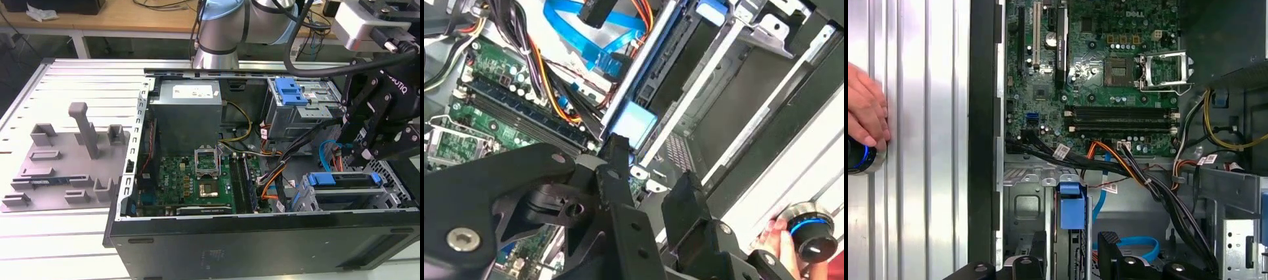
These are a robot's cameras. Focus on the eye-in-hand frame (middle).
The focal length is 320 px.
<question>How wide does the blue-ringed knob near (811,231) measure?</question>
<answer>5.8 centimeters.</answer>
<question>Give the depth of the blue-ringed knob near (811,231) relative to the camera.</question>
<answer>39.6 centimeters.</answer>
